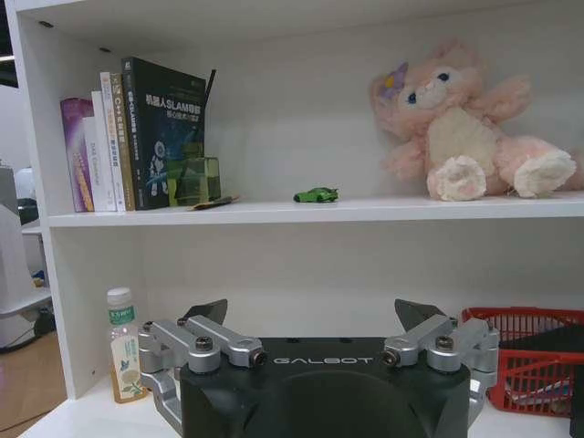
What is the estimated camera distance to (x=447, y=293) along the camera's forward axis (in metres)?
0.727

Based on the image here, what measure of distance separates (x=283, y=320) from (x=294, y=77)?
525 millimetres

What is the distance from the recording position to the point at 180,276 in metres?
0.856

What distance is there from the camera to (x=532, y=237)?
26.69 inches

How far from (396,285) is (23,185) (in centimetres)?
295.1

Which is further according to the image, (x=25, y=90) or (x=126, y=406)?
(x=126, y=406)

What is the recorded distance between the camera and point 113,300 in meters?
0.637

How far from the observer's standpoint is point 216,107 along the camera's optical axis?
0.772m

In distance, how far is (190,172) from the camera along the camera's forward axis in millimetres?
670

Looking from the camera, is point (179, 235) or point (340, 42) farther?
point (179, 235)

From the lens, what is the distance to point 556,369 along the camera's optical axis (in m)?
0.532

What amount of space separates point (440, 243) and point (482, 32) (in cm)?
39.3

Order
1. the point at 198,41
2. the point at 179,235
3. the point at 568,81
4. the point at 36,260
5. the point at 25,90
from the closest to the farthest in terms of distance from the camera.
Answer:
the point at 25,90 < the point at 568,81 < the point at 198,41 < the point at 179,235 < the point at 36,260

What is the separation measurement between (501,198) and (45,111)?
2.461 ft

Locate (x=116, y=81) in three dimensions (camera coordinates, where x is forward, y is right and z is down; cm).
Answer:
(60.9, -30.1, -24.0)

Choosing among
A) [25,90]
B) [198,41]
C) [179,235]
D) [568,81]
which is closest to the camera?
[25,90]

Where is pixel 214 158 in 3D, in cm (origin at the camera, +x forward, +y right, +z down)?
(67.7, -14.7, -12.1)

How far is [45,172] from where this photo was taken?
0.616m

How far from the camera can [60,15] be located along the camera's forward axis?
58.9 cm

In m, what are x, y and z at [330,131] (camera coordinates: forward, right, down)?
(0.727, 0.076, -0.184)

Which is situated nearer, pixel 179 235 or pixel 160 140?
pixel 160 140

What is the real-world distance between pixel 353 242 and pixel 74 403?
612mm

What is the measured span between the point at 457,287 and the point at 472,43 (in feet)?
1.519
